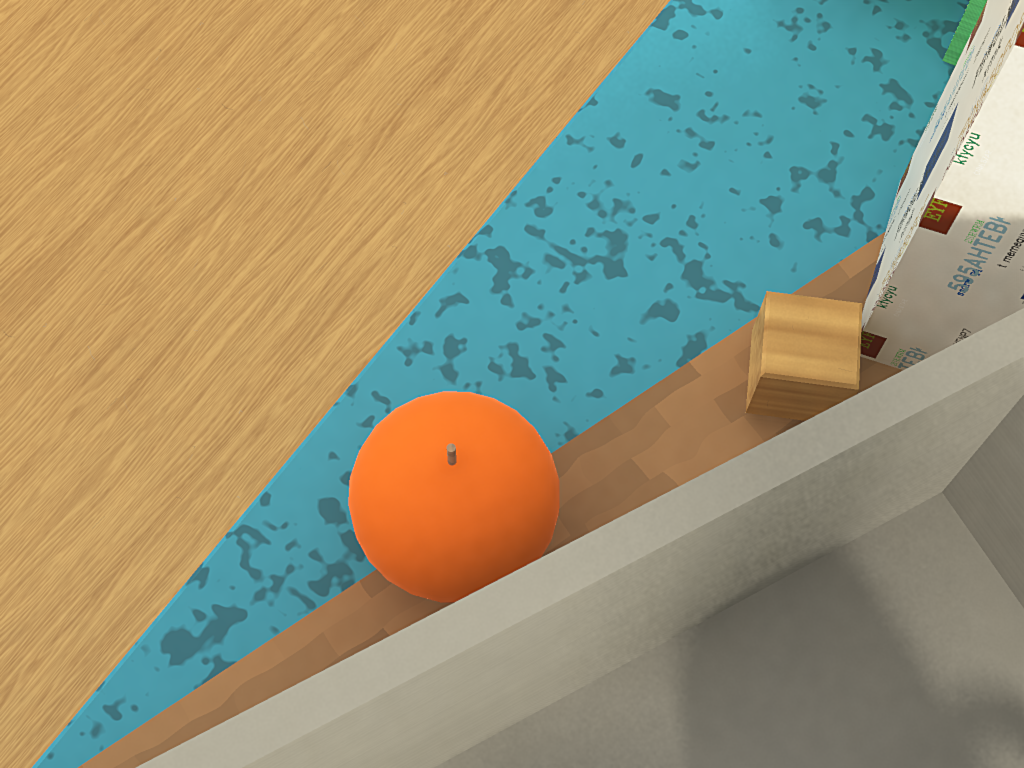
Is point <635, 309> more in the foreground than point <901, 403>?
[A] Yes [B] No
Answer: [B] No
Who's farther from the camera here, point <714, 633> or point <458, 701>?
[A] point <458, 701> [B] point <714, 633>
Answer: [B] point <714, 633>
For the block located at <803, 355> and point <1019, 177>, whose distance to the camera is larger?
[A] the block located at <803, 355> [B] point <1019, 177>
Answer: [A] the block located at <803, 355>
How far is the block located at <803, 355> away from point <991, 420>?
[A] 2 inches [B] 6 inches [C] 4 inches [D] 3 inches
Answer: [D] 3 inches
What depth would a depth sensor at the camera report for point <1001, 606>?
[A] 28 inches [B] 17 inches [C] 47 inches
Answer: [B] 17 inches
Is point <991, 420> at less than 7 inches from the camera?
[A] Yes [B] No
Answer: [B] No
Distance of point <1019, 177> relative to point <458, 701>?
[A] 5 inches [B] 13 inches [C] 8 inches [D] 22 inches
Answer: [C] 8 inches
